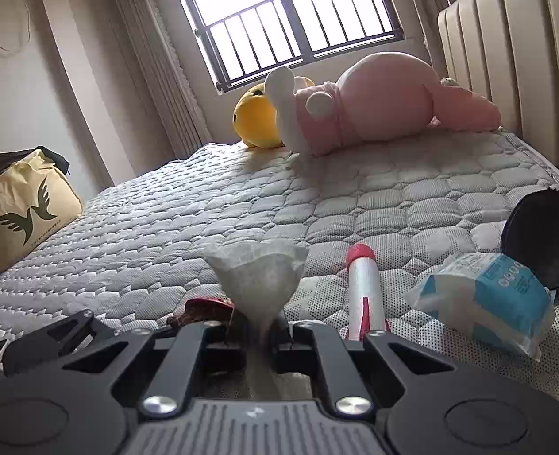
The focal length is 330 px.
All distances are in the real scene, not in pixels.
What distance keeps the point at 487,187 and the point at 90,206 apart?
5.285 ft

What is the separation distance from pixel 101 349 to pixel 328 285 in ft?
0.927

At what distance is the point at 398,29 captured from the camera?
5.644 feet

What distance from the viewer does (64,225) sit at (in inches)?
47.69

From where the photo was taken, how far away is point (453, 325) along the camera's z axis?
21.8 cm

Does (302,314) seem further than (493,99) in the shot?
No

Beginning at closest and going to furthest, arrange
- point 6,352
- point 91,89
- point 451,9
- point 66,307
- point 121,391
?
point 121,391 → point 6,352 → point 66,307 → point 451,9 → point 91,89

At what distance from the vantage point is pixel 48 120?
1.503 metres

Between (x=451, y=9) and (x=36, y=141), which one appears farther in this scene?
(x=36, y=141)

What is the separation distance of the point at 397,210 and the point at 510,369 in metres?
0.279

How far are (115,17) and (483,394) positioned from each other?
2.822 metres

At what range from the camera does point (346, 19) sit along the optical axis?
1799 millimetres

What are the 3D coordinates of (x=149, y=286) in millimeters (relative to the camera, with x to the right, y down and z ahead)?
(-195, 90, 466)

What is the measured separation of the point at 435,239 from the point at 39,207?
1360 mm

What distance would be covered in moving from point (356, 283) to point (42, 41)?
2.242 metres

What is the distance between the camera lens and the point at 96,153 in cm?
179.2

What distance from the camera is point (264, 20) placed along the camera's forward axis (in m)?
1.932

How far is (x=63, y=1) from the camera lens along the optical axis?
4.784 ft

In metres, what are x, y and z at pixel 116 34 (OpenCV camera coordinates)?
(-1.203, -1.472, 1.963)

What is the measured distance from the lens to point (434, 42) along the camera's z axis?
4.922ft

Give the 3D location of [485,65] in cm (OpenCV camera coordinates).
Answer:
(51.7, -39.6, 62.4)

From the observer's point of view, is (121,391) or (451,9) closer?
(121,391)

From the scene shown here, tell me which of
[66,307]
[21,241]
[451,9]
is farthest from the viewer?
[21,241]
